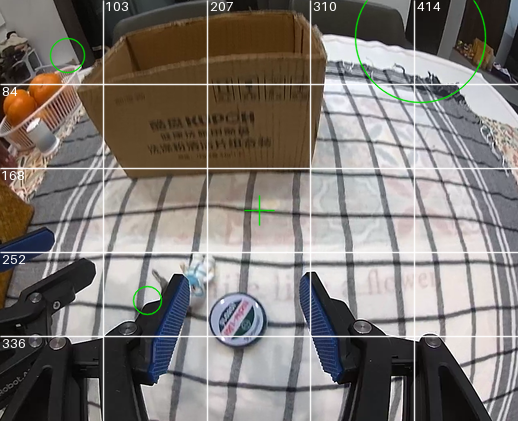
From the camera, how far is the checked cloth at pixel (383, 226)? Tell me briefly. 9.9 inches.
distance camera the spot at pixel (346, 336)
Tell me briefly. Approximately 2.9 inches.
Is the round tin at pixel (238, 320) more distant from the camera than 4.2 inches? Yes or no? yes
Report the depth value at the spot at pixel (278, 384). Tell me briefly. 7.0 inches, roughly.
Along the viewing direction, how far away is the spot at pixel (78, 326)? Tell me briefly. About 7.9 inches.
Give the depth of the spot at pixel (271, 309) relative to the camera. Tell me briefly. 8.5 inches, roughly.
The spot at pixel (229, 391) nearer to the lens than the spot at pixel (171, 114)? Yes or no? yes
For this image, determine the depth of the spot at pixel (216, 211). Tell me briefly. Maybe 10.7 inches.
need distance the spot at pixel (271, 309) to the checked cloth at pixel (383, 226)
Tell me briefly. About 5.8 inches apart.
